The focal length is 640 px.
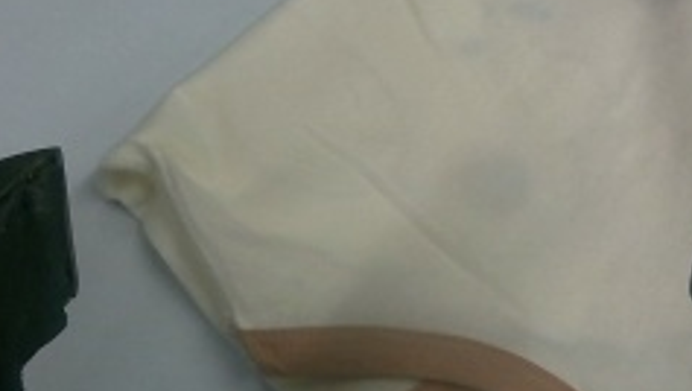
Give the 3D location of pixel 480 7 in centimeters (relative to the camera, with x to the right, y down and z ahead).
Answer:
(4.8, -6.8, 22.4)

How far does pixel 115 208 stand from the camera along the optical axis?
0.595 feet

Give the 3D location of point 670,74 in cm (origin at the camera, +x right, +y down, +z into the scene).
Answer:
(11.2, -4.2, 22.0)

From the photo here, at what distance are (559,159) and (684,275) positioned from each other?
0.160 ft

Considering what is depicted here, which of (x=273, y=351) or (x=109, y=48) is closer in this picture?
(x=273, y=351)

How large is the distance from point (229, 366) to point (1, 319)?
3.99 inches

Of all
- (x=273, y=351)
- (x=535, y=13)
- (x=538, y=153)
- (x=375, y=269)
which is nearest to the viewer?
(x=273, y=351)

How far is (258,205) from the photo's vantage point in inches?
7.31

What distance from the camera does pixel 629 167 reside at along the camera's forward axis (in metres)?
0.203

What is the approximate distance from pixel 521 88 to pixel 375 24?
54 mm

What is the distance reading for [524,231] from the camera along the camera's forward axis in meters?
0.190

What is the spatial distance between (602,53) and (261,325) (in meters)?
0.148

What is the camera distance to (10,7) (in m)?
0.207

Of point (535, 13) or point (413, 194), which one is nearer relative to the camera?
point (413, 194)

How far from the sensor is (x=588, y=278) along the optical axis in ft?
0.611

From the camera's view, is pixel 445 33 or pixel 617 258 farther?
pixel 445 33

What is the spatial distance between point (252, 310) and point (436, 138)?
0.078 meters

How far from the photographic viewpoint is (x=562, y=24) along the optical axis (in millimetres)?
224

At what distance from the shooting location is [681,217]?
0.197 metres

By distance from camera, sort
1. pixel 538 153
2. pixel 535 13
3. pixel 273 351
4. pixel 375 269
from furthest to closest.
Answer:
pixel 535 13, pixel 538 153, pixel 375 269, pixel 273 351

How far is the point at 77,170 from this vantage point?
0.185 m

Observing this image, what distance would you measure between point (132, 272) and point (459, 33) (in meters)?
0.133

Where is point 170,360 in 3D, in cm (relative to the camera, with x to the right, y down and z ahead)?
(-4.6, 4.3, 16.6)
